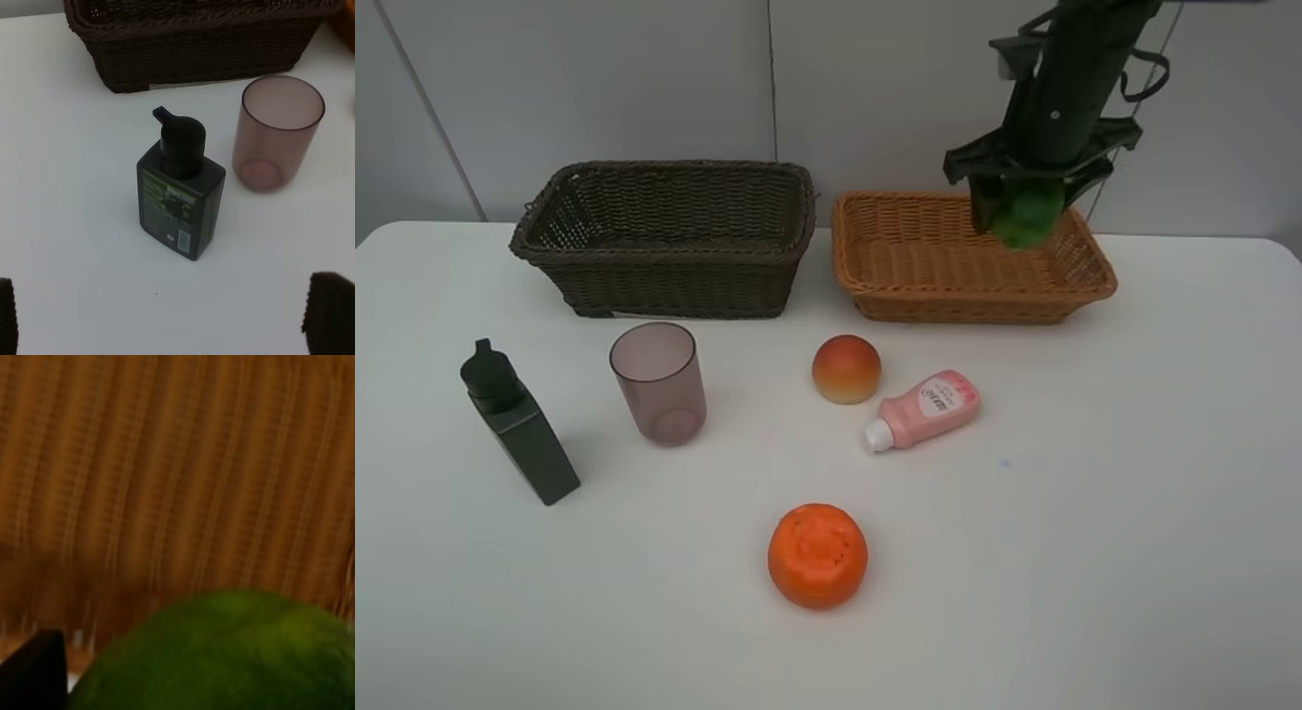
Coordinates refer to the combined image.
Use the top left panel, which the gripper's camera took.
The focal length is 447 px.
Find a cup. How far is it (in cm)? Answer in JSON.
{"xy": [277, 133], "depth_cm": 36.2}
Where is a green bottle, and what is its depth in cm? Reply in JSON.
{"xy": [179, 196], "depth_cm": 33.2}
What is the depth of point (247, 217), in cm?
42.8
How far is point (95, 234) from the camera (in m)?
0.421
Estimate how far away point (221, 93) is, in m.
0.538
